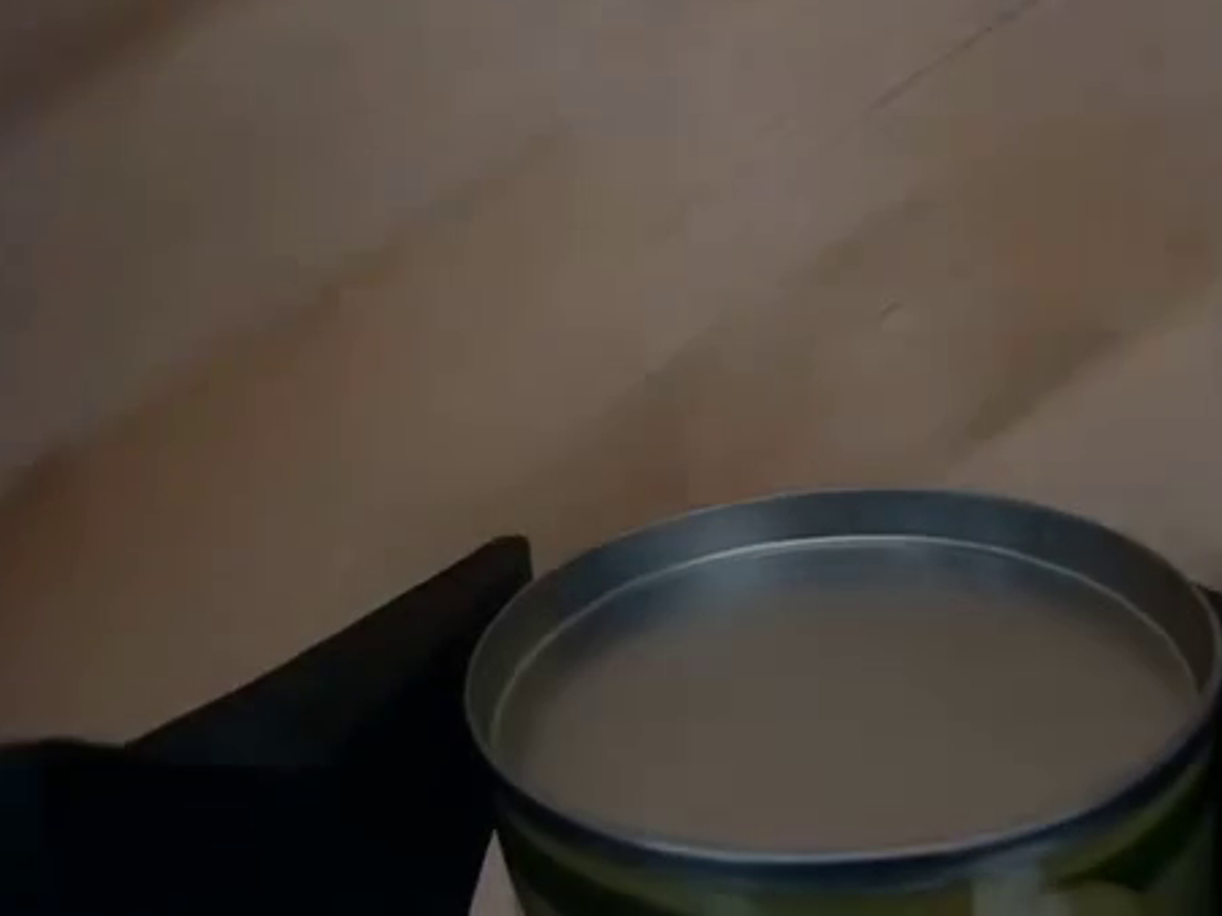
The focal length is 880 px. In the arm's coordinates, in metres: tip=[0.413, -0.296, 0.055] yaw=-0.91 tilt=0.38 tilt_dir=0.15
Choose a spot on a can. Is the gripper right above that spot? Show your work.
Can: at (844, 700)
Going straight down, the gripper lands at: (818, 590)
Offset right in the image ~ -0.006 m (as if seen from straight overhead; perspective puts the point's pixel right of the landing spot)
Offset up in the image ~ -0.004 m
Image right, in the arm's axes = (cos(yaw), sin(yaw)) = (cos(-0.91), sin(-0.91)) = (0.614, -0.790)
Image up, in the arm's axes = (-sin(yaw), cos(yaw)) = (0.790, 0.614)
Move = offset right * image right + offset up * image up = -0.006 * (0.614, -0.790) + (-0.004) * (0.790, 0.614) = (-0.007, 0.002) m
Goal = tip + move = (0.413, -0.296) + (-0.007, 0.002) = (0.406, -0.294) m
Length of the move = sqrt((-0.007)**2 + 0.002**2) = 0.007 m
Lined up (within 0.02 m)? 0.007 < 0.02, so yes
